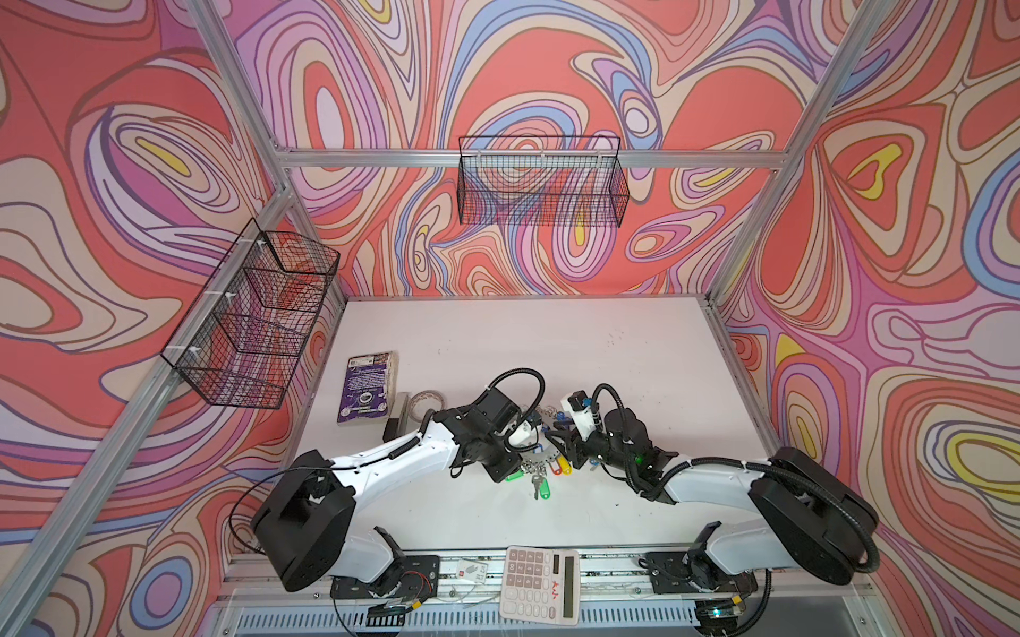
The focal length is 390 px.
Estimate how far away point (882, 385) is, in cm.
70.6
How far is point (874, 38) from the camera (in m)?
0.74
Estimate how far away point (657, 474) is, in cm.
64.7
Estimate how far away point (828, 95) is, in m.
0.82
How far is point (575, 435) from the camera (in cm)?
76.8
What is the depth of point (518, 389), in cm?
72.3
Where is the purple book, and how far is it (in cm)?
(368, 394), 97.5 cm
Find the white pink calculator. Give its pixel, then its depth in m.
(538, 585), 0.720 m
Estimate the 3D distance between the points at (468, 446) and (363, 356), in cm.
57.9
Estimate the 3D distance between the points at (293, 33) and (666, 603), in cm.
129.2
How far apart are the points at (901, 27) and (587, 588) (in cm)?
116.1
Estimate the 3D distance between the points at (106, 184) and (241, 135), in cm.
35.3
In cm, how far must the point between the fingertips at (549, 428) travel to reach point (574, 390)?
12.8
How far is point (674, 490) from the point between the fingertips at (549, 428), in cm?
29.7
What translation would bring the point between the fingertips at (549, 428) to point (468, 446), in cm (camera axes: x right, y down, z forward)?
-14.9, -3.4, -25.5
